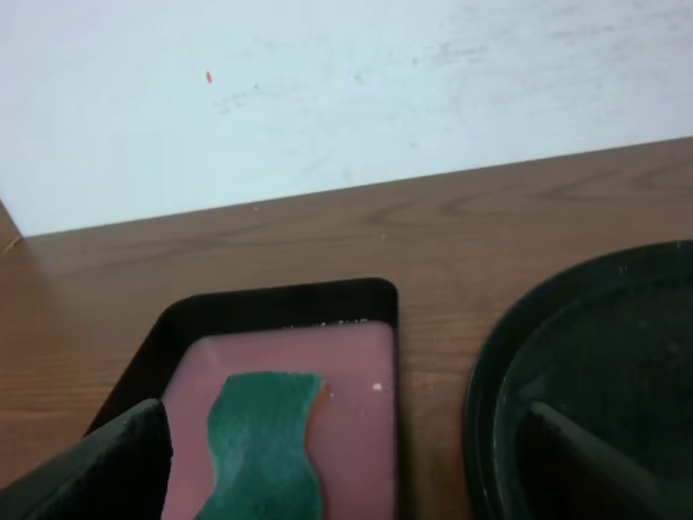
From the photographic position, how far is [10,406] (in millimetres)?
370

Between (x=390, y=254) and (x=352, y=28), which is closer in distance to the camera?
(x=390, y=254)

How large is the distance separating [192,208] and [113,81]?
0.587 ft

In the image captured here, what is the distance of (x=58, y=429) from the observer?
0.34 meters

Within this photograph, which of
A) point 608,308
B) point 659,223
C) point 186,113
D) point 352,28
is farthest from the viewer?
point 186,113

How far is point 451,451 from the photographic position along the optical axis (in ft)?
0.88

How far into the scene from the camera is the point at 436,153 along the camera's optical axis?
584mm

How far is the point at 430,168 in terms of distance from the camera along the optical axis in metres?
0.59

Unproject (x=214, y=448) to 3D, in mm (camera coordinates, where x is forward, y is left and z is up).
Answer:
(267, 76, -108)

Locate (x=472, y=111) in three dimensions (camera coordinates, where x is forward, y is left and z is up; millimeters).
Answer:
(555, -149, 175)

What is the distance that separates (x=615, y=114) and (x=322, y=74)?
35.0cm

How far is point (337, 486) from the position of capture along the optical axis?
25.8cm

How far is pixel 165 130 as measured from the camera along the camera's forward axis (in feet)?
1.89

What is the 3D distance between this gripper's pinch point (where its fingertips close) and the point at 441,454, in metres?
0.20

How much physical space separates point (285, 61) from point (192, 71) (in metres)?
0.11

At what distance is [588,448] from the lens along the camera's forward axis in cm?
7.4

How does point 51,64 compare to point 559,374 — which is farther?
point 51,64

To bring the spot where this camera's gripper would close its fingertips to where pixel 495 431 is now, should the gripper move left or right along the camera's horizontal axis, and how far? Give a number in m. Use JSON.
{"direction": "right", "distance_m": 0.087}

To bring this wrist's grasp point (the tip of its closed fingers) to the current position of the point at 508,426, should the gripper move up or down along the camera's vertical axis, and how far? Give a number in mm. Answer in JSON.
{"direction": "down", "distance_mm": 62}

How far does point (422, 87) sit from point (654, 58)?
260mm

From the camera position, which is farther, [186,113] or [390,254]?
[186,113]

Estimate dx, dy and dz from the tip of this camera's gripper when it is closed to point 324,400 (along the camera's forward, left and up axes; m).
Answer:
(0.217, 0.013, -0.060)

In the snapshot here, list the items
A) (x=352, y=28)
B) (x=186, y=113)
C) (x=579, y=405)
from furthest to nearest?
1. (x=186, y=113)
2. (x=352, y=28)
3. (x=579, y=405)

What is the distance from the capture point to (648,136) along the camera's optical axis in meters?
0.56

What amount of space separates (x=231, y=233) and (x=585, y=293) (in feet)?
1.28

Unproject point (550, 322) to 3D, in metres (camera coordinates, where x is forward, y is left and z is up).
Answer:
(0.332, -0.145, -0.044)

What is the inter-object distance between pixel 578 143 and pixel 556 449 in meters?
0.58
